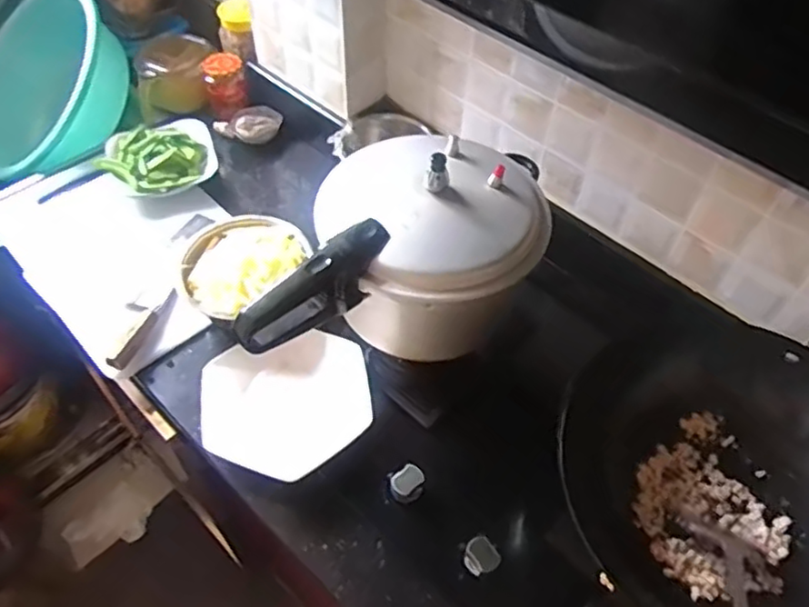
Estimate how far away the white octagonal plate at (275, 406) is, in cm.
82.8
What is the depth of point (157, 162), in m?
1.068
